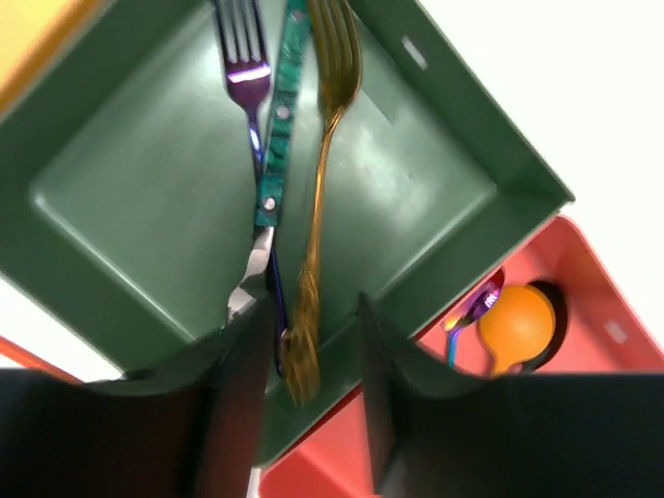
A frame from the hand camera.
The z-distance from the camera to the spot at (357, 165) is 22 cm.
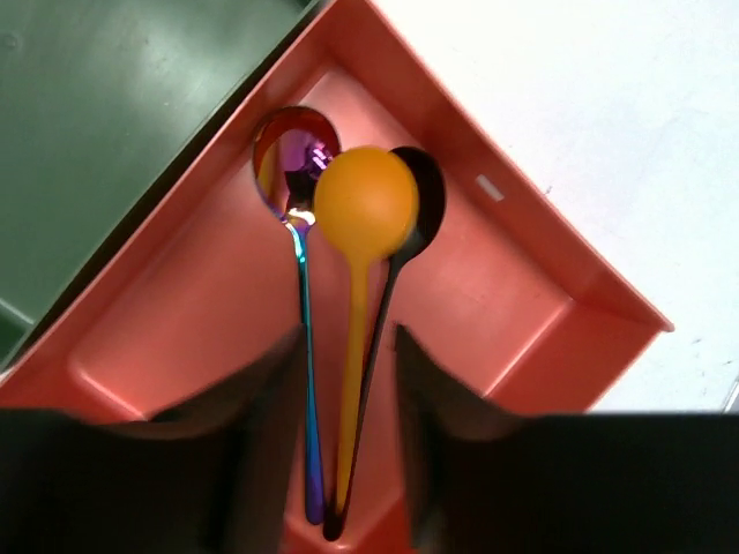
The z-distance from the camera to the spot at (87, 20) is 19 cm.
